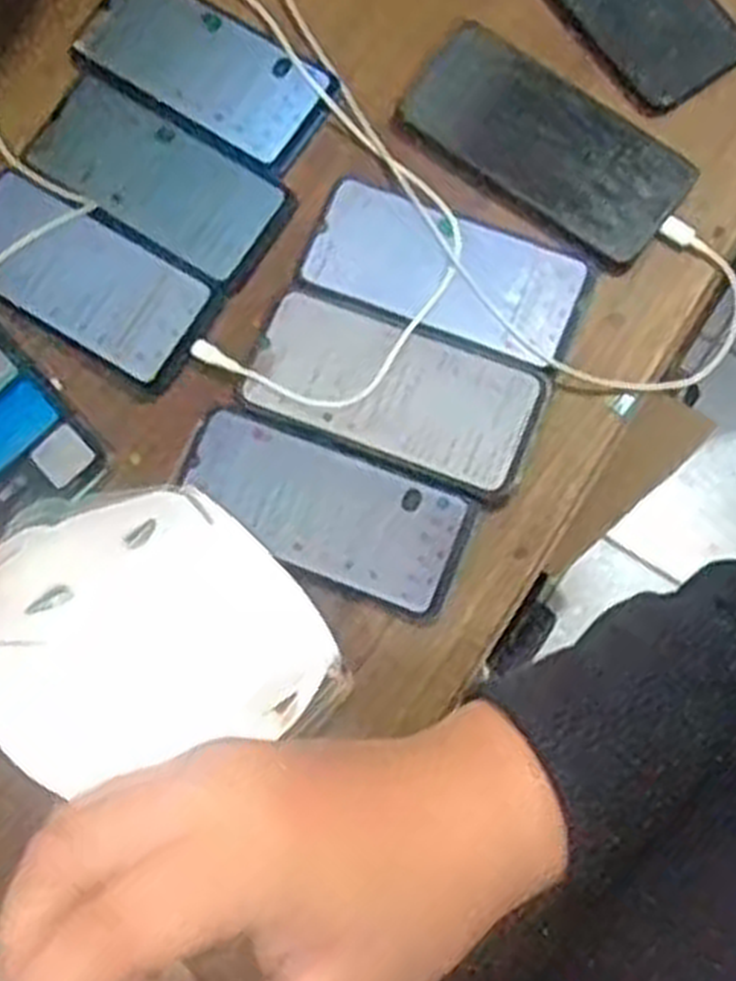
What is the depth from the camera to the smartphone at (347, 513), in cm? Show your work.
Edges: (185, 461), (457, 567)
True span across the view ≈ 16.4 cm
Apparent span = √((457 − 185)² + (567 − 461)²) = 292 px
Focal length ≈ 1110 px
Distance from the camera = focal length × true span ÷ apparent span = 1110 × 16.4 ÷ 292 = 62.3 cm
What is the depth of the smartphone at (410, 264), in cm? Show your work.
Edges: (316, 231), (576, 320)
True span across the view ≈ 16.0 cm
Apparent span = √((576 − 316)² + (320 − 231)²) = 275 px
Distance from the camera = focal length × true span ÷ apparent span = 1110 × 16.0 ÷ 275 = 64.6 cm
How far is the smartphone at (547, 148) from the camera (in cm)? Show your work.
Edges: (425, 64), (663, 224)
True span across the view ≈ 16.8 cm
Apparent span = √((663 − 425)² + (224 − 64)²) = 287 px
Distance from the camera = focal length × true span ÷ apparent span = 1110 × 16.8 ÷ 287 = 65.0 cm
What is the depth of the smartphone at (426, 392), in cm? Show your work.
Edges: (261, 339), (528, 444)
True span across the view ≈ 16.4 cm
Apparent span = √((528 − 261)² + (444 − 339)²) = 287 px
Distance from the camera = focal length × true span ÷ apparent span = 1110 × 16.4 ÷ 287 = 63.4 cm
